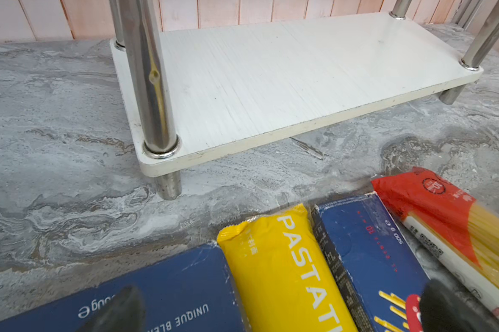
In the wrist image, what vertical offset does the yellow-ended bag near 304,329 have from the end effector's pointing axis in centimeters? Answer in a sentence. -> It's 11.9 centimetres down.
How far must the jaws travel forward to reach the level of the yellow-ended bag near 304,329 in centimeters? Tell me briefly. -> Roughly 6.1 centimetres ahead of the tips.
Lateral shift needed to align the end effector with the yellow-ended bag near 304,329 in centimeters? Tell me briefly. -> Around 1.8 centimetres right.
Is the narrow spaghetti box near 380,278 left or right of the gripper, and by how much in centimeters? Tell me briefly. -> Something like 8.0 centimetres right.
